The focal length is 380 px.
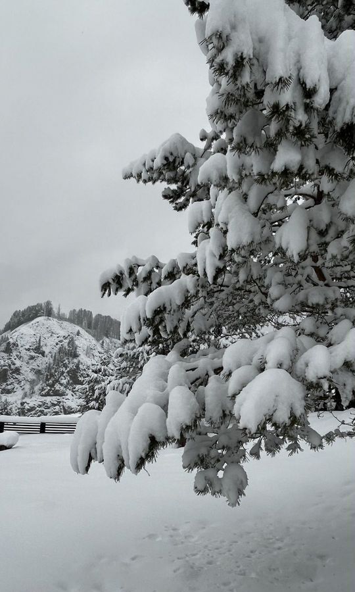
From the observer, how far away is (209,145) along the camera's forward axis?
426 centimetres

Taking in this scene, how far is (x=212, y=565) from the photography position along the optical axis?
14.8ft

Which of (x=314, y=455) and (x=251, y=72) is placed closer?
(x=251, y=72)

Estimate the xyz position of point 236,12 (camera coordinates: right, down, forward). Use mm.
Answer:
(284, -1365, 1853)

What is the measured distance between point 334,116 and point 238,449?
8.02 feet

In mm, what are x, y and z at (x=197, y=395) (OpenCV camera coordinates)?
(135, 672, 2594)

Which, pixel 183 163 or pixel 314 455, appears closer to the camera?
pixel 183 163

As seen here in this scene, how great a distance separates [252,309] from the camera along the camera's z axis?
15.3 ft

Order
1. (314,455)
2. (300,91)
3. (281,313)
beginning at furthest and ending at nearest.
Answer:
(314,455), (281,313), (300,91)

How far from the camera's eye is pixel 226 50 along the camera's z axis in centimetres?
182

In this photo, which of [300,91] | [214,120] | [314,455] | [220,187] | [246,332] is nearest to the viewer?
[300,91]

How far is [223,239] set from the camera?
2865 millimetres

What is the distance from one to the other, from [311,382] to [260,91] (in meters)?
1.66

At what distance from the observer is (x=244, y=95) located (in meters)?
2.11

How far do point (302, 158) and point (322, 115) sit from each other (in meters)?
0.26

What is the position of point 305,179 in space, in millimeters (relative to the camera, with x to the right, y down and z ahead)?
(787, -714, 2365)

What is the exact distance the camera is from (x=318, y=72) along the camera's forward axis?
1833mm

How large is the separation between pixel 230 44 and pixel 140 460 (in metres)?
2.14

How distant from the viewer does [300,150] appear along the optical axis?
84.2 inches

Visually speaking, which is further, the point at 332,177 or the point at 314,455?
the point at 314,455

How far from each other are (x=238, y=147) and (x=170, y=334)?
188 cm

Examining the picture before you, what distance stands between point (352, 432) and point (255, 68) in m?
4.13

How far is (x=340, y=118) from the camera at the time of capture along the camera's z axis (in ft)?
6.51
